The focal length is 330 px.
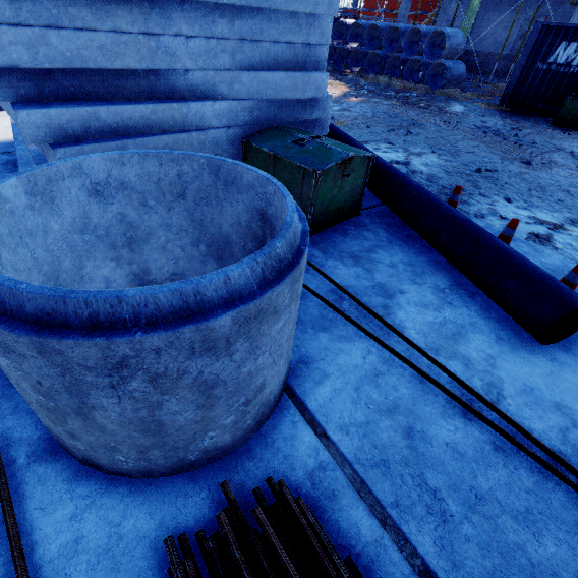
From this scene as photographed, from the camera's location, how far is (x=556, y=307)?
2698 mm

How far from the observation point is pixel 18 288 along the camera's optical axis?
1.05 meters

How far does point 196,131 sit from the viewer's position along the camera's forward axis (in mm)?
3967

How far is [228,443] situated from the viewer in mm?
1837

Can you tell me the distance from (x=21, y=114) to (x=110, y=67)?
96 centimetres

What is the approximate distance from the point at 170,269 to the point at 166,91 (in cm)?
231

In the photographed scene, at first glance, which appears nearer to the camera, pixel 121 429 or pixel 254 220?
pixel 121 429

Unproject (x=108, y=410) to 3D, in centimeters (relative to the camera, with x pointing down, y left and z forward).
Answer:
(51, 75, 133)

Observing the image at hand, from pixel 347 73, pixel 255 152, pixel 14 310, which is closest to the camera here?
pixel 14 310

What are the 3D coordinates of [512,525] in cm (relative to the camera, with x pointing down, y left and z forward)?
(129, -122, 181)

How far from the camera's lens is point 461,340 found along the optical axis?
9.45 feet

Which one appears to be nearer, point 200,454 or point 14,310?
point 14,310

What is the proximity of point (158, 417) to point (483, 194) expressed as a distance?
6143 millimetres

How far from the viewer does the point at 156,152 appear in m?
2.18

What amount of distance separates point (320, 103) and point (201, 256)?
352cm

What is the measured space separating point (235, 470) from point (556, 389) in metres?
2.48

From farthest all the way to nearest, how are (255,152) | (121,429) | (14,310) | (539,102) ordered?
(539,102) > (255,152) > (121,429) > (14,310)

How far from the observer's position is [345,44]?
725 inches

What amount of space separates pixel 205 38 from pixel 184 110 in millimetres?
766

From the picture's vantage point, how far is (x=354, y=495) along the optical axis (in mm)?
1836

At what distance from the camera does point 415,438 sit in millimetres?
2137

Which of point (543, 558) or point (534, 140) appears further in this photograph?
point (534, 140)

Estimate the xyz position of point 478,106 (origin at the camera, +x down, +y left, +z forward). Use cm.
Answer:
(-697, -723, 1276)
